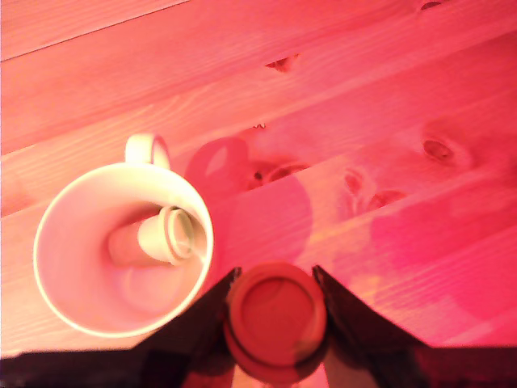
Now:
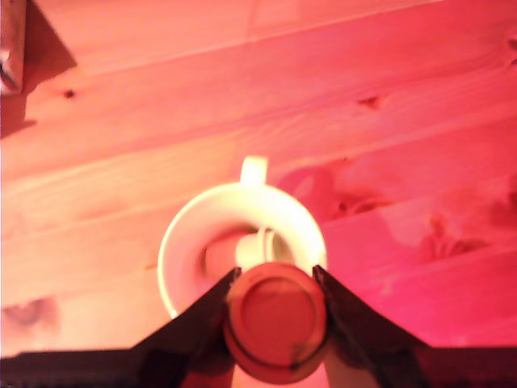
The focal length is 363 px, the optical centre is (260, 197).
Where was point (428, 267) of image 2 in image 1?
[346, 225]
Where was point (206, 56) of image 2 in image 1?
[104, 32]
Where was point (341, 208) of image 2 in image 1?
[256, 177]
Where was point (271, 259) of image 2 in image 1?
[173, 238]
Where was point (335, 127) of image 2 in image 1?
[246, 94]
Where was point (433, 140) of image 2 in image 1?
[345, 96]
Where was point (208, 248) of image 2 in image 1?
[110, 235]
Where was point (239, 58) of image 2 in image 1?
[140, 31]
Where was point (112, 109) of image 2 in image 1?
[7, 100]
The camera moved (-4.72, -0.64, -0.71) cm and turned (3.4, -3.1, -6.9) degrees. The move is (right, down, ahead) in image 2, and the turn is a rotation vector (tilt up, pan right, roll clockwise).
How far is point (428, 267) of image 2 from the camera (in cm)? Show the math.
In image 1: (346, 225)
Lens distortion: small
Without the rotation = (346, 225) rotated by (-3.4, 3.1, 6.9) degrees = (362, 259)
Parallax in x = 362 - 428 = -66 px
Pixels from centre = 362 - 260 = 102 px
Depth = (focal length · move right - pixels from centre · move ahead) / parallax = (363 · (-4.72) - 102 · (-0.71)) / (-66) = (-1713.36 - (-72.42)) / (-66) = -1640.94 / (-66) = 24.9 cm
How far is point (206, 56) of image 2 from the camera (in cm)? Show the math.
In image 1: (104, 32)
Lens distortion: small
Without the rotation = (104, 32) rotated by (-3.4, 3.1, 6.9) degrees = (149, 45)
Parallax in x = 149 - 206 = -57 px
Pixels from centre = 149 - 260 = -111 px
Depth = (focal length · move right - pixels from centre · move ahead) / parallax = (363 · (-4.72) - (-111) · (-0.71)) / (-57) = (-1713.36 - 78.81) / (-57) = -1792.17 / (-57) = 31.4 cm
